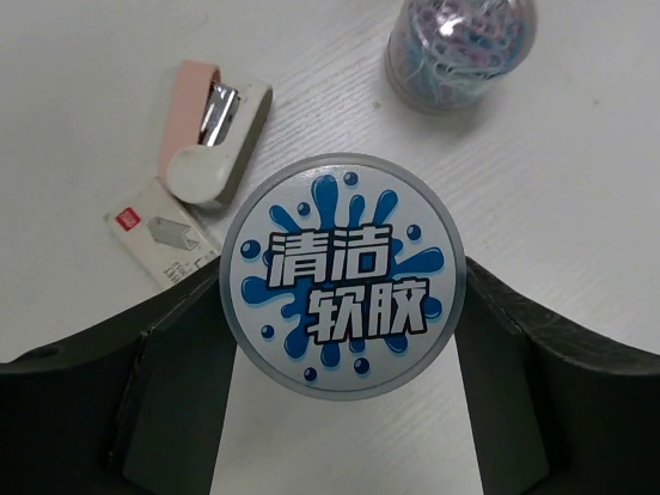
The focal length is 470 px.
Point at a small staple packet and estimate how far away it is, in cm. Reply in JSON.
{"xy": [159, 236], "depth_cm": 20.8}
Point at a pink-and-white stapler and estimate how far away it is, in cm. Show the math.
Position in the image: (213, 141)
Edge pixels: (186, 202), (226, 83)
Size in the image = √((226 - 186)² + (202 - 83)²) = 126 px
Physical size ≈ 5.8 cm
Distance from the camera = focal length × physical size / size in the image = 470 × 5.8 / 126 = 21.6 cm
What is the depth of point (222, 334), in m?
0.121
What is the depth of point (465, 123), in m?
0.249
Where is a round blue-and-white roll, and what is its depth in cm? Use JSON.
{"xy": [342, 274], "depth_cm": 11.1}
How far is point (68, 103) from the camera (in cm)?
22.2
